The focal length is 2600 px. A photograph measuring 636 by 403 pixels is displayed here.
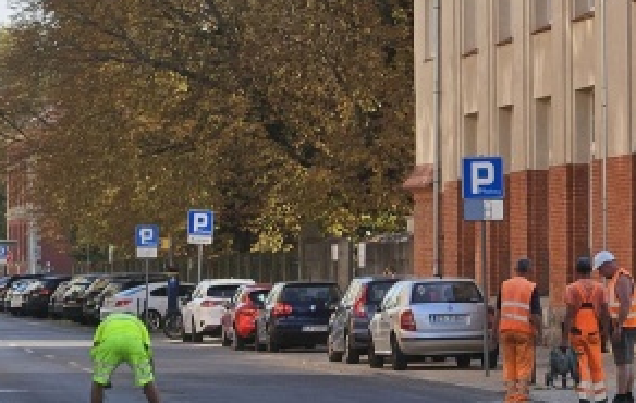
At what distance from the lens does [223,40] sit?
210 ft

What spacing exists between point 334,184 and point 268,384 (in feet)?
85.1

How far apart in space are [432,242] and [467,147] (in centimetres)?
278

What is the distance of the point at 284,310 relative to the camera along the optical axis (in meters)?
53.3

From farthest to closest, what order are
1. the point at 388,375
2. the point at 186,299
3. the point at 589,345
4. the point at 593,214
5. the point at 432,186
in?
the point at 186,299 → the point at 432,186 → the point at 593,214 → the point at 388,375 → the point at 589,345

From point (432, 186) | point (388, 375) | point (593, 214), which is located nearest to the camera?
point (388, 375)

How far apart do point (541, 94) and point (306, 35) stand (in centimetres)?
1146

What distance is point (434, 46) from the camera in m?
57.2

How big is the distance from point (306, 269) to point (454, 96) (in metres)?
16.6

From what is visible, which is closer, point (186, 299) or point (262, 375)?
point (262, 375)

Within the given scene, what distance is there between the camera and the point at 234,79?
205 feet

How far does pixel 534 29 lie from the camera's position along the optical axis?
166ft

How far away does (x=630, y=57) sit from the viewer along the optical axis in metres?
44.1

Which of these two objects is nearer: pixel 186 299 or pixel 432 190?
pixel 432 190

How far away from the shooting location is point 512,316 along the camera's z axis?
29786 millimetres

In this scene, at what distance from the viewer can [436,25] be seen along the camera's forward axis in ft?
183

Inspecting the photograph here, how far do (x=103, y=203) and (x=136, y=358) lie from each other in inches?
1801

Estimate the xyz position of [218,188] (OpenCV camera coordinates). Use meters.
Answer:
(-2.61, -0.34, 68.51)

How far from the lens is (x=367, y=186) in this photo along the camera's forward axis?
6384cm

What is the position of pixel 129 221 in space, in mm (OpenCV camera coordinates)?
(-5284, 549, 72765)

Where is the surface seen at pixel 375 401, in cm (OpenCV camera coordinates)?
(69, 241, 3119)

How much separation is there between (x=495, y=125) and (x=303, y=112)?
880cm

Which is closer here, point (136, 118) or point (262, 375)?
point (262, 375)
